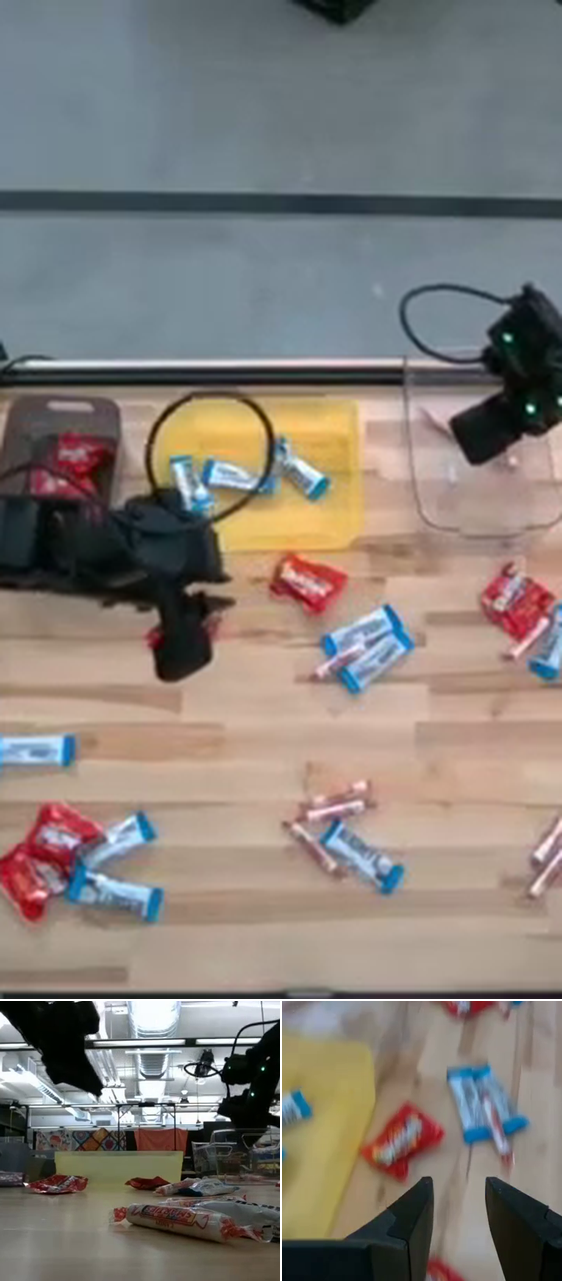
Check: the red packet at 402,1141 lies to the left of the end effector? yep
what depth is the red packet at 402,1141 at approximately 10.4 in
